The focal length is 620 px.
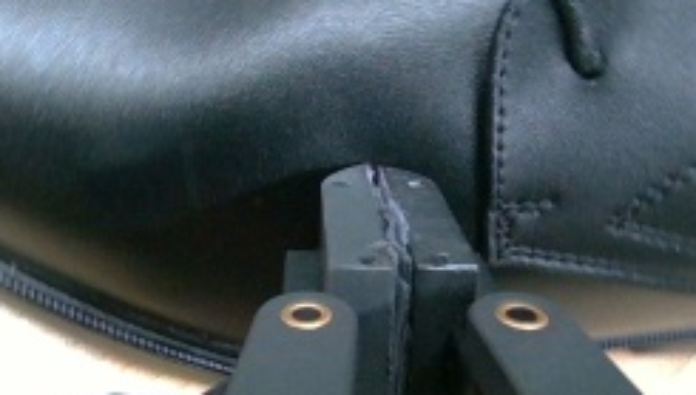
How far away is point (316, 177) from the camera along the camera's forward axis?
0.113 metres

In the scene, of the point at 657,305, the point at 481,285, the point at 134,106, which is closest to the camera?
the point at 481,285

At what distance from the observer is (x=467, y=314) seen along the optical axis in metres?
0.074

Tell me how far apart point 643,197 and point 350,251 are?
0.058 m

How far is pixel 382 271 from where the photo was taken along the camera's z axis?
0.257 feet

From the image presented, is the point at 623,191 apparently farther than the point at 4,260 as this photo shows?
No

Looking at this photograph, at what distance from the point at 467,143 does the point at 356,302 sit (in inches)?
1.68

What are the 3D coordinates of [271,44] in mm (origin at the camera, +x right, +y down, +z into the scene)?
(-14, -27, 107)

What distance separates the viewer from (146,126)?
0.108 meters

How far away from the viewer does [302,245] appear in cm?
11.9

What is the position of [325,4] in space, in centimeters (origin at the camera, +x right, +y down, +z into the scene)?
(-0.4, -3.4, 10.9)

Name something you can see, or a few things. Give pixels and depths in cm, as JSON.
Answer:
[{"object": "black leather", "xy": [134, 52], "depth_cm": 10.9}]

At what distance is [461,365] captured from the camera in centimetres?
7.8

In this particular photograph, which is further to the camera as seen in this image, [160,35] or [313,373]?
[160,35]

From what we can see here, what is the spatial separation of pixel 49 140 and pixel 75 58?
0.016m

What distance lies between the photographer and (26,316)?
0.457 ft

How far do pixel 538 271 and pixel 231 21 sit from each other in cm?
7.3

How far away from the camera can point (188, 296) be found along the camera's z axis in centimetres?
12.6
